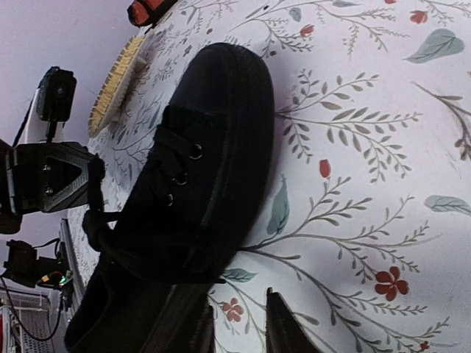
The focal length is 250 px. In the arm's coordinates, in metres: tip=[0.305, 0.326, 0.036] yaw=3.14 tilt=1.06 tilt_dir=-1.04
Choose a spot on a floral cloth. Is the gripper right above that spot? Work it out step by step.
Floral cloth: at (358, 237)
Where the gripper would land: (280, 297)
Offset right in the image ≈ 0.043 m
Offset up in the image ≈ 0.024 m
Image right, in the arm's axes = (cos(yaw), sin(yaw)) = (cos(3.14), sin(3.14)) = (-1.000, 0.002)
Image up, in the arm's axes = (-sin(yaw), cos(yaw)) = (-0.002, -1.000)
Move = offset right × image right + offset up × image up = 0.043 × (-1.000, 0.002) + 0.024 × (-0.002, -1.000) = (-0.043, -0.024) m
Goal = tip + move = (0.305, 0.326) + (-0.043, -0.024) = (0.262, 0.302) m
Distance to move = √((-0.043)² + (-0.024)²) = 0.049 m
Lined up (within 0.02 m)? 0.049 ≥ 0.02, so no
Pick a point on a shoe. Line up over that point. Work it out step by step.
Shoe: at (187, 216)
Where the gripper would land: (280, 297)
Offset right in the image ≈ -0.032 m
Offset up in the image ≈ 0.042 m
Image right, in the arm's axes = (cos(yaw), sin(yaw)) = (cos(3.14), sin(3.14)) = (-1.000, 0.002)
Image up, in the arm's axes = (-sin(yaw), cos(yaw)) = (-0.002, -1.000)
Move = offset right × image right + offset up × image up = -0.032 × (-1.000, 0.002) + 0.042 × (-0.002, -1.000) = (0.032, -0.042) m
Goal = tip + move = (0.305, 0.326) + (0.032, -0.042) = (0.337, 0.284) m
Distance to move = √(0.032² + (-0.042)²) = 0.053 m
Lined up already (within 0.02 m)? 0.053 ≥ 0.02, so no
